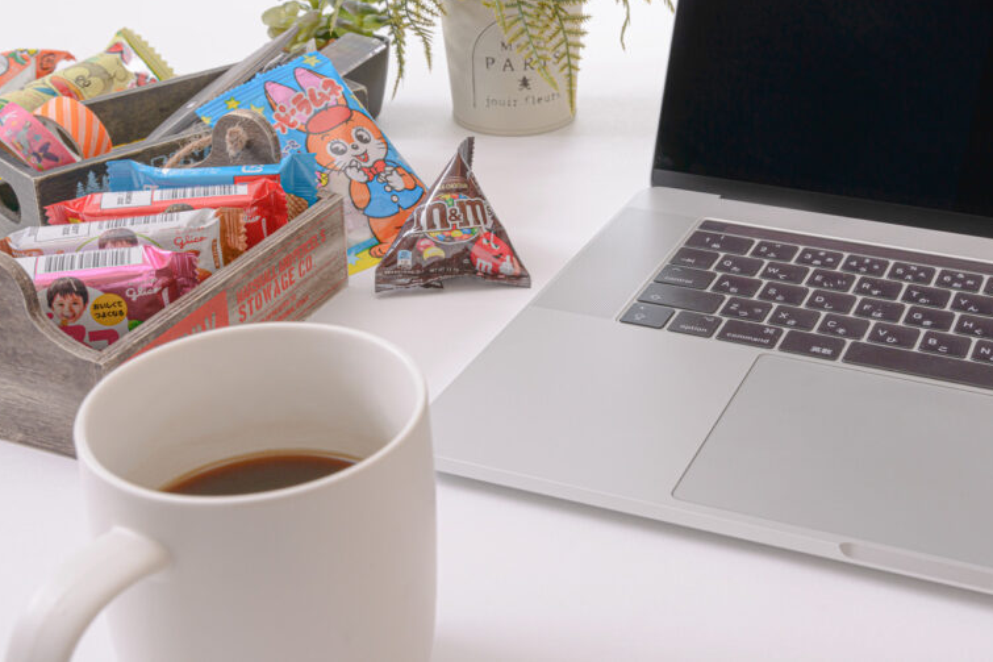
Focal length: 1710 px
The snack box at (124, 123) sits 77.4 cm from the camera.
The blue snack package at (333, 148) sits 73.4 cm from the camera.
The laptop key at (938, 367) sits 60.0 cm from the camera.
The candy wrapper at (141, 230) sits 62.6 cm from the camera.
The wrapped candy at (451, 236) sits 69.4 cm from the camera.
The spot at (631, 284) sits 65.5 cm from the camera.
